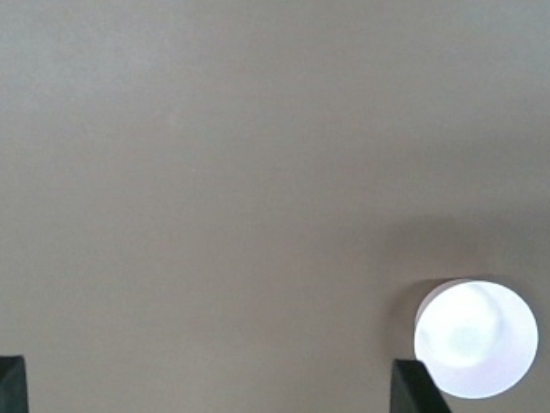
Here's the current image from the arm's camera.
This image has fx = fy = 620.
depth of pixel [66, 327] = 0.651 metres.
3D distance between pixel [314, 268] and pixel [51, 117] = 0.308 metres.
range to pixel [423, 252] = 0.640 metres.
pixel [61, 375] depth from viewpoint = 0.661 metres.
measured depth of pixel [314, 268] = 0.642 metres.
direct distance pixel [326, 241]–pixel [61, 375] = 0.316 metres.
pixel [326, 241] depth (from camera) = 0.637 metres.
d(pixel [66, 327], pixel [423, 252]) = 0.380 metres.
